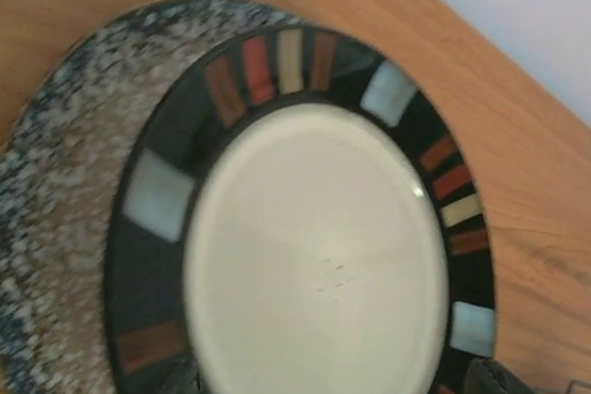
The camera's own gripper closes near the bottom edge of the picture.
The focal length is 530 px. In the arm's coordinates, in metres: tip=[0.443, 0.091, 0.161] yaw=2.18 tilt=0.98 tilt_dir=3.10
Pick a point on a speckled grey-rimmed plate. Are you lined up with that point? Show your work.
Speckled grey-rimmed plate: at (48, 205)
Going straight down, the gripper lands at: (80, 373)
Error right in the image ~ -0.020 m
Error up in the image ~ 0.063 m
Image right, in the arm's axes = (cos(yaw), sin(yaw)) = (cos(2.18), sin(2.18)) = (-0.572, 0.820)
Image up, in the arm's axes = (-sin(yaw), cos(yaw)) = (-0.820, -0.572)
Move = error right * image right + error up * image up = -0.020 * (-0.572, 0.820) + 0.063 * (-0.820, -0.572) = (-0.040, -0.052) m
Target = tip + move = (0.443, 0.091) + (-0.040, -0.052) = (0.403, 0.039) m
Distance to move = sqrt((-0.040)**2 + (-0.052)**2) = 0.066 m
Lined up (within 0.02 m)? 0.066 >= 0.02, so no
